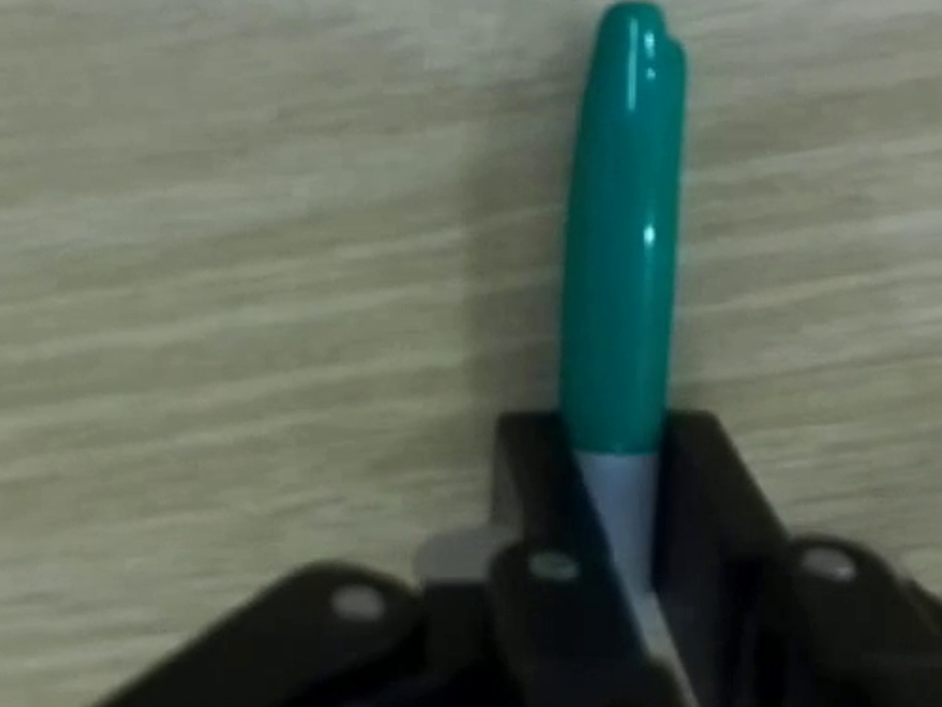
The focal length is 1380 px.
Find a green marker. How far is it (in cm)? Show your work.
Position in the image: (620, 236)
Endpoints: (563, 291), (672, 297)
Apparent span = √((672 − 563)² + (297 − 291)²) = 109 px
True span ≈ 1.2 cm
Distance from the camera = focal length × true span ÷ apparent span = 1380 × 1.2 ÷ 109 = 15.2 cm
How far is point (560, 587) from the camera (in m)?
0.124
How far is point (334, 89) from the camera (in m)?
0.165
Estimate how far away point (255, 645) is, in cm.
11.4
